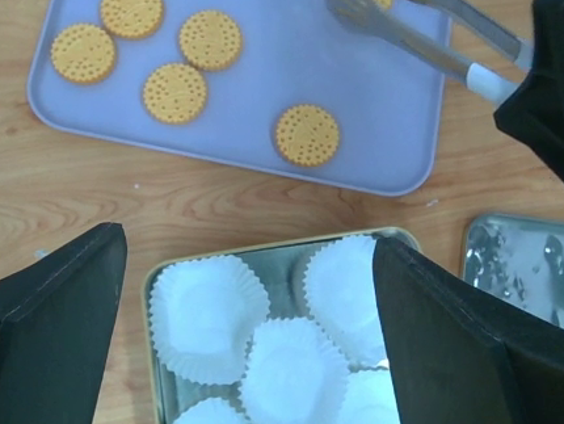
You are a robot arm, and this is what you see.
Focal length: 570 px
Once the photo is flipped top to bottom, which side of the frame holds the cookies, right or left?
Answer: Left.
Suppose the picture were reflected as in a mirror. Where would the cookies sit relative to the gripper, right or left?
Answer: Right.
